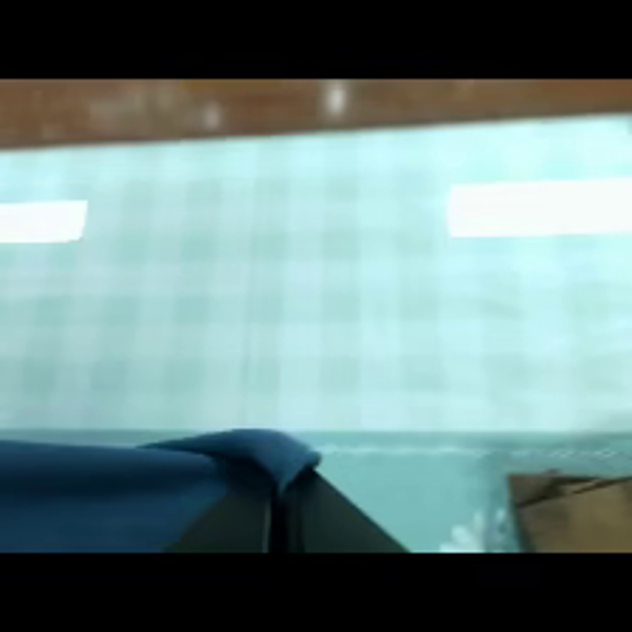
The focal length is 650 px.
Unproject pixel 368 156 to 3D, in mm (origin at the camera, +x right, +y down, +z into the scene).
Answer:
(105, -218, 725)

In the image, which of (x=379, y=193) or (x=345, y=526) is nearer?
(x=345, y=526)

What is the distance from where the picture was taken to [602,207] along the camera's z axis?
2.165ft

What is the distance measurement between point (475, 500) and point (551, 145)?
1.299ft

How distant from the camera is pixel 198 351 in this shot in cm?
66.1

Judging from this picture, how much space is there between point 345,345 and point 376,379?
4.7 cm

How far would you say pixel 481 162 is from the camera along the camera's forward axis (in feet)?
2.299

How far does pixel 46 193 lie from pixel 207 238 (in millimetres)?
213

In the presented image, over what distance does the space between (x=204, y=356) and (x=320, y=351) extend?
11.8 centimetres

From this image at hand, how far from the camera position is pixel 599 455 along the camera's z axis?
0.563m

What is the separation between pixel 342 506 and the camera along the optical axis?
0.154 meters

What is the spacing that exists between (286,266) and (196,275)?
98 millimetres

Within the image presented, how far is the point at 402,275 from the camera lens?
0.664 m

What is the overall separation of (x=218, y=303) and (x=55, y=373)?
0.185 meters

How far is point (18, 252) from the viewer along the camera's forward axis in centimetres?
74.1

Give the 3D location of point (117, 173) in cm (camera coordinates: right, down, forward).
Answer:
(-18.6, -21.1, 76.6)

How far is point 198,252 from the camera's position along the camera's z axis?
2.325ft

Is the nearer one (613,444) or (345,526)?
(345,526)

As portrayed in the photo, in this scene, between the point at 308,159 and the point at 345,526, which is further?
the point at 308,159

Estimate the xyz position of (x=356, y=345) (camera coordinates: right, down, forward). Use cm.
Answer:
(8.1, -0.5, 63.8)

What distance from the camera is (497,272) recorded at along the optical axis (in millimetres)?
648
